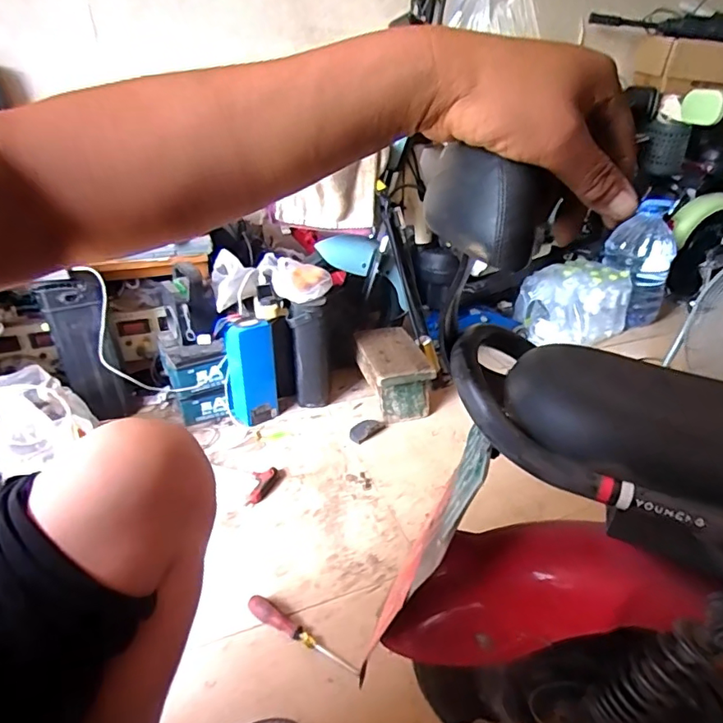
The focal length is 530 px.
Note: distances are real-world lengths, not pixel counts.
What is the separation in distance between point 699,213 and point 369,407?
1594mm

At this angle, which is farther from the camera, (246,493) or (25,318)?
(25,318)

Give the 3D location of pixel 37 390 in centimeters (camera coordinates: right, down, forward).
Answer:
(-61.1, 5.7, 104.2)

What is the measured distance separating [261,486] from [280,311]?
1.514ft

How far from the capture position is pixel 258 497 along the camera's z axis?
1158 millimetres

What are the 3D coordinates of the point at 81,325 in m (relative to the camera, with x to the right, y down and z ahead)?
(-0.665, -0.084, 1.312)

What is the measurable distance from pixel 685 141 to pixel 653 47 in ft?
1.219

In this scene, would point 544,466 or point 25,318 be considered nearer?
point 544,466

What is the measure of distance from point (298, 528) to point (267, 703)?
1.120 feet

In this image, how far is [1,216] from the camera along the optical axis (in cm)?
29.5

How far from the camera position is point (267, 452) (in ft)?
4.281

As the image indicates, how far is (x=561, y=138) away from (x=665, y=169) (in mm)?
2275

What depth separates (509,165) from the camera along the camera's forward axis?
290 millimetres

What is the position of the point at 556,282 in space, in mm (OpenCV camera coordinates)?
(699, -282, 1848)

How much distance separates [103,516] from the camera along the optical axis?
1.418 ft

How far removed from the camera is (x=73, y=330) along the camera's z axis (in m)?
1.313

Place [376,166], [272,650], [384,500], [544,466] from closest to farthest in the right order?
[544,466] → [272,650] → [384,500] → [376,166]

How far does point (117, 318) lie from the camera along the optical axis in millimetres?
1440

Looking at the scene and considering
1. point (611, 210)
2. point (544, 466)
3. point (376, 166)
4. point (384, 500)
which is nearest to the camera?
point (611, 210)

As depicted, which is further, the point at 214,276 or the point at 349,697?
the point at 214,276

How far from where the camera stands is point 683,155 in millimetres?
2042

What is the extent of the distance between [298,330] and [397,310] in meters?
0.385

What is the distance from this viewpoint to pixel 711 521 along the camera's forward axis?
33.7 cm
